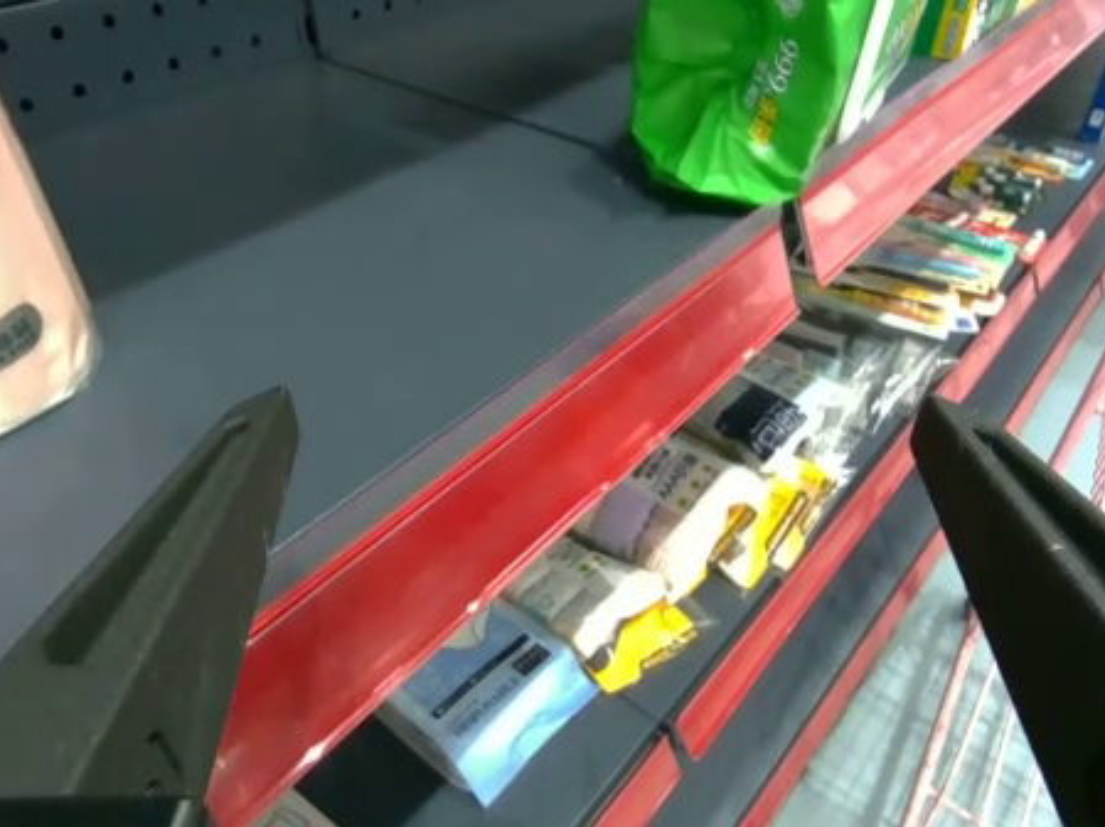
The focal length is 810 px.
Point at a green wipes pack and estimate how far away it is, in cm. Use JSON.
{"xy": [744, 62], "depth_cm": 28.6}
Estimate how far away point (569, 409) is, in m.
0.25
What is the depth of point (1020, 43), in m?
0.48
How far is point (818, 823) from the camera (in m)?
1.01
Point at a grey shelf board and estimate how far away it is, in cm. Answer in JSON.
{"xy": [350, 244], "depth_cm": 30.4}
